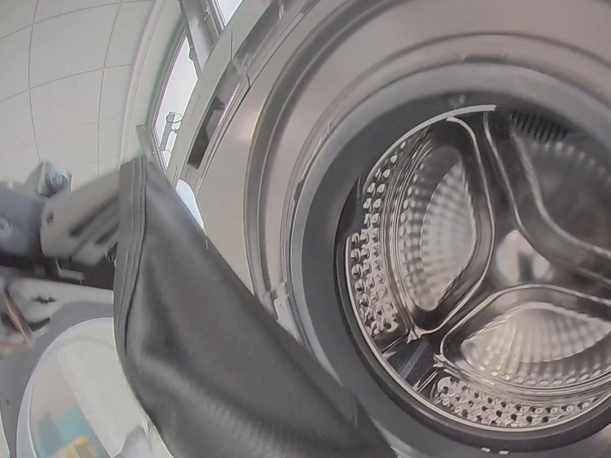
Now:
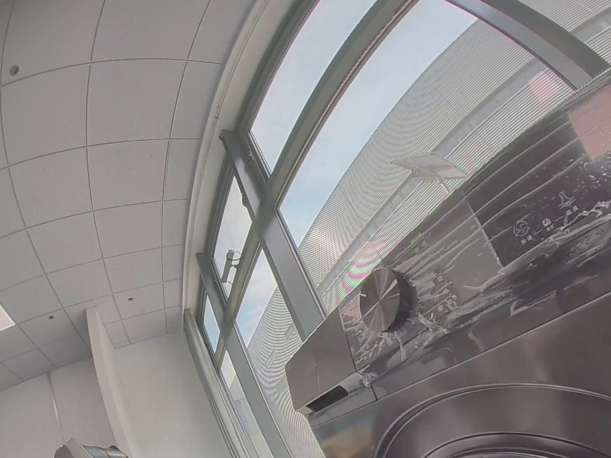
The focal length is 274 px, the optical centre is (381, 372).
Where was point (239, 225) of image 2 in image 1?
[184, 85]
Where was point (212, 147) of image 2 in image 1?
[166, 7]
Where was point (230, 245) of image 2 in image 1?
[172, 110]
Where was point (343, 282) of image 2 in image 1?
hidden
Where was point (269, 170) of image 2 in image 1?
[225, 23]
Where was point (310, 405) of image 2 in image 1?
[192, 160]
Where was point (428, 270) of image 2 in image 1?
out of view
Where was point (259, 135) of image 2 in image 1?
out of view
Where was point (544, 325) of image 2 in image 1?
out of view
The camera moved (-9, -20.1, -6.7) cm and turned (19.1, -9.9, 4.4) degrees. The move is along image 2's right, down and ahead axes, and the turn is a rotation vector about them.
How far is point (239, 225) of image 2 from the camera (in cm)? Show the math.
In image 1: (184, 85)
Lens distortion: too large to triangulate
Depth by eye ~ 191.3 cm
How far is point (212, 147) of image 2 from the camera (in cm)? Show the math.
In image 1: (166, 7)
Lens distortion: too large to triangulate
Depth by eye ~ 154.1 cm
